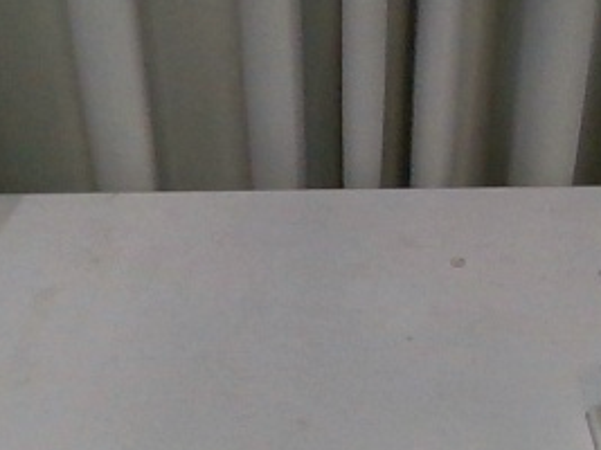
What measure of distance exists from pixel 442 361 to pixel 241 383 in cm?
9.3

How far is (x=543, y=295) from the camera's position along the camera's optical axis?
1.503 ft

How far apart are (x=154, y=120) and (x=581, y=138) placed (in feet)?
0.942

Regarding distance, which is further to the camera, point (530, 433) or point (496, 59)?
point (496, 59)

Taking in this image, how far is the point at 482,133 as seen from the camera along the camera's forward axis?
60.0 cm

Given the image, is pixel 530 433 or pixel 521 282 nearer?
pixel 530 433

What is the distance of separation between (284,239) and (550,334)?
0.542 ft

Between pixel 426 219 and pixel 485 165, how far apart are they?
0.096 metres

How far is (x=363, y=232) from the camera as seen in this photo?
0.526 m

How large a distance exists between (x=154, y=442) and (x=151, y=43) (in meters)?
0.303

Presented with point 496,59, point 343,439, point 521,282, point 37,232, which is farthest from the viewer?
point 496,59

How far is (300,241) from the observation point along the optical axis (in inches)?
20.42

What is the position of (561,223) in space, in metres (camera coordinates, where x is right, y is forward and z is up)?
(0.156, 0.529, 0.000)

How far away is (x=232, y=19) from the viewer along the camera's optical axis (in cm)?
58.7

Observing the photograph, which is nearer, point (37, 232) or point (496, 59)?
point (37, 232)

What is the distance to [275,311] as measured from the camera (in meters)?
0.451

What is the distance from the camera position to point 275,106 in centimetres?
58.8

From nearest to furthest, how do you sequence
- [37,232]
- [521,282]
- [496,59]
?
[521,282] < [37,232] < [496,59]

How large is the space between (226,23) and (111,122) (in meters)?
0.098

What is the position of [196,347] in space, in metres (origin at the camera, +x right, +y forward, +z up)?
(-0.049, 0.424, -0.058)

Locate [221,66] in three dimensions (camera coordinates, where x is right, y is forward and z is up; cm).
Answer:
(-5.2, 60.6, 10.5)

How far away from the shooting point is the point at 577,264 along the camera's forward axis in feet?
1.595

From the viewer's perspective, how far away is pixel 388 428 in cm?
36.9
